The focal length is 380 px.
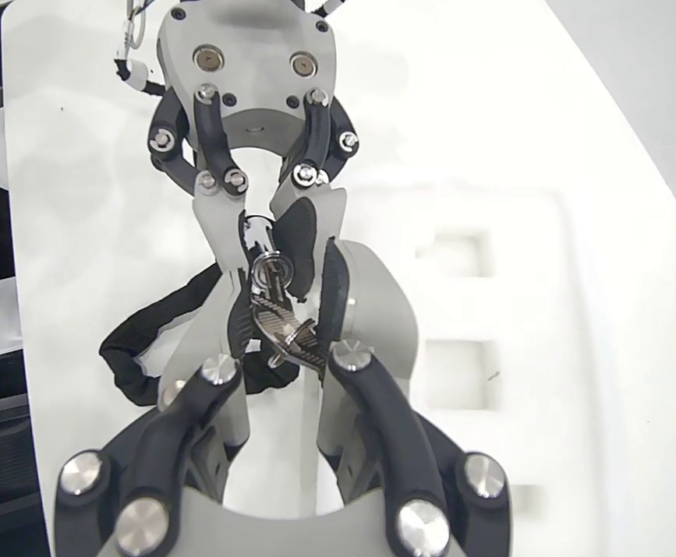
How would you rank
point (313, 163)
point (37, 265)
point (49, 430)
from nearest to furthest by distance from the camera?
point (313, 163)
point (49, 430)
point (37, 265)

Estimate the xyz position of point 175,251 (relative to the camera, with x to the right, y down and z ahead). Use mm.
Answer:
(-147, -24, 318)

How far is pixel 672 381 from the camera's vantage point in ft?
1.021

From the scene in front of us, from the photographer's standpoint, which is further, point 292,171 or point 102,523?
point 292,171

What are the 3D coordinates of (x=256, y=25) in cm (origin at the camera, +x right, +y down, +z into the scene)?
(-3.3, -10.1, 14.1)

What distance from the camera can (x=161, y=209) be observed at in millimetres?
326

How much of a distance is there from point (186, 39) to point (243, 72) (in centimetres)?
2.5

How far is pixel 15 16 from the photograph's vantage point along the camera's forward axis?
1.213 feet

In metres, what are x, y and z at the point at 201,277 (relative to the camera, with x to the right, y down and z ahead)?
(-0.117, -0.001, 0.303)

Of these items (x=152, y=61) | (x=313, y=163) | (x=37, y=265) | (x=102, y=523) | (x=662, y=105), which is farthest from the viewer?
(x=662, y=105)

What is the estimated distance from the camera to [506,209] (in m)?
0.303

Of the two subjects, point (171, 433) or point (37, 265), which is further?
point (37, 265)

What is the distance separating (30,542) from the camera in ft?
1.570

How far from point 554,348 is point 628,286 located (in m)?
0.109

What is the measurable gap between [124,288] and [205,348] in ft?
0.883

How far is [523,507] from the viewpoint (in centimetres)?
25.8

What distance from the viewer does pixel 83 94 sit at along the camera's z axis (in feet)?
1.147

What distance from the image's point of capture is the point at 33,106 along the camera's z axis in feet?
1.129

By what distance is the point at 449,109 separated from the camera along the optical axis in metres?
0.352

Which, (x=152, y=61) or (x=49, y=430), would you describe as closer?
(x=49, y=430)

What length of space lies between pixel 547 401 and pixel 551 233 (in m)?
0.126

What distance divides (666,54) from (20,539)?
1.993 meters

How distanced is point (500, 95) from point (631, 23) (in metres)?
1.326
